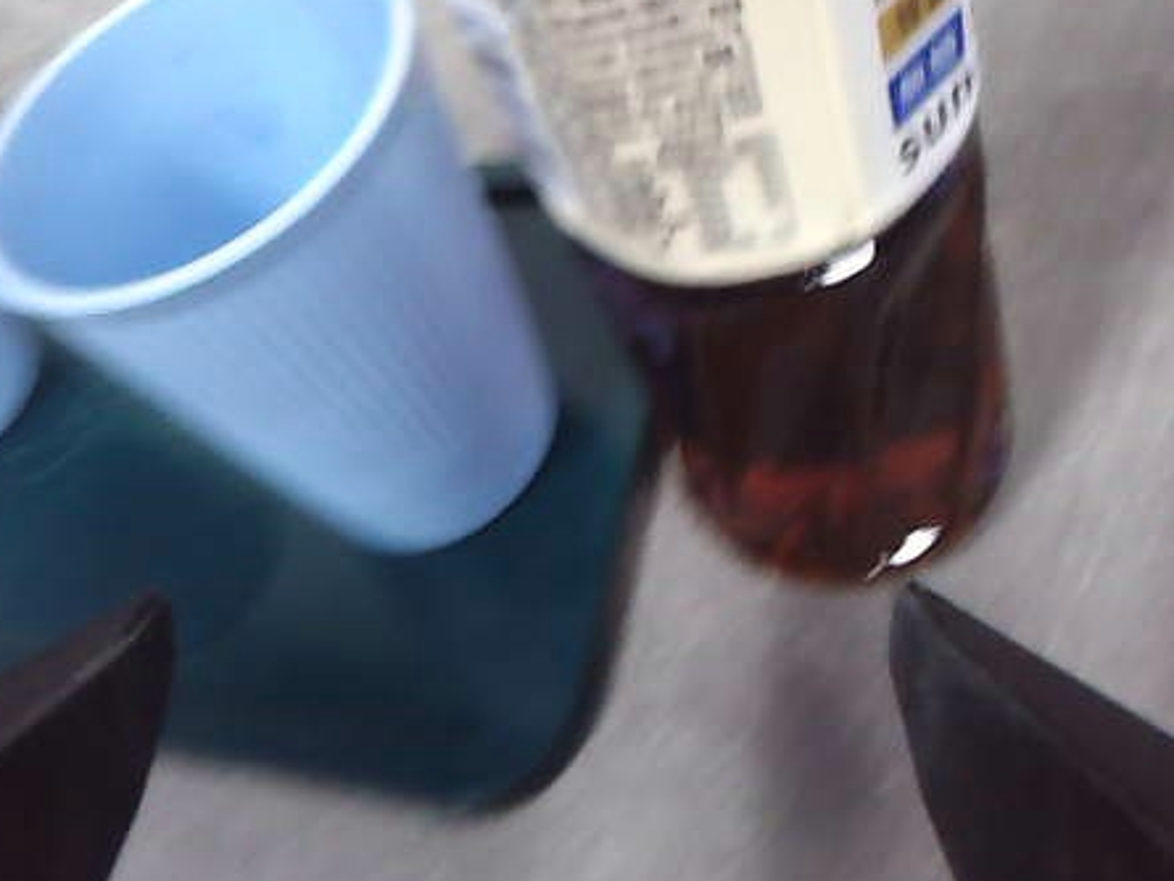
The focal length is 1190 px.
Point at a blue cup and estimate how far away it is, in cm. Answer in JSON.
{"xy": [225, 193], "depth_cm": 25.3}
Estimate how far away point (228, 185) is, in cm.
25.3
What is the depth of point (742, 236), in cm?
14.8
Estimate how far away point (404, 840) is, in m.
0.231
